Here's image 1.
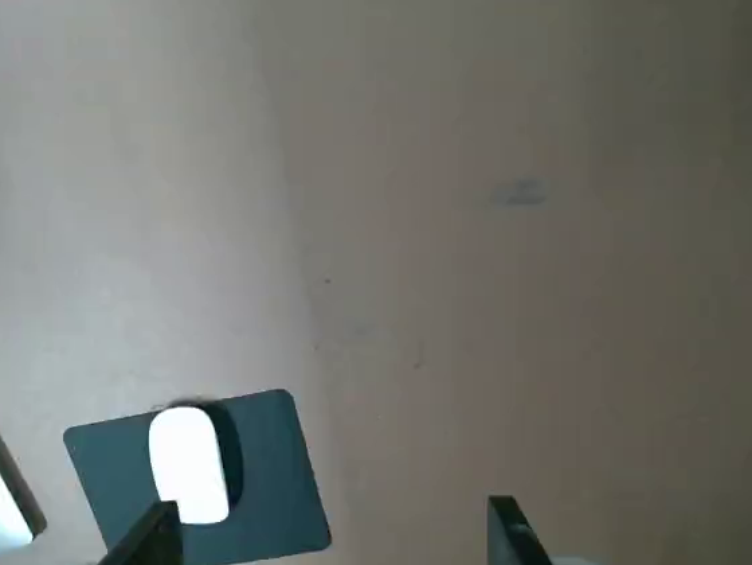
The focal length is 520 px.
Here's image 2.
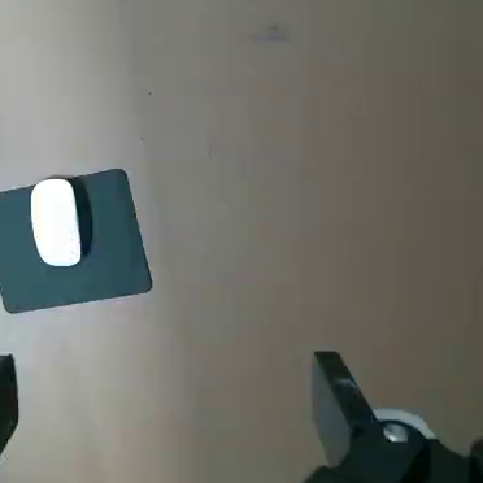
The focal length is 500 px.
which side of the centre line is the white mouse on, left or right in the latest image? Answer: left
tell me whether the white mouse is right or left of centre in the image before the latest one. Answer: left
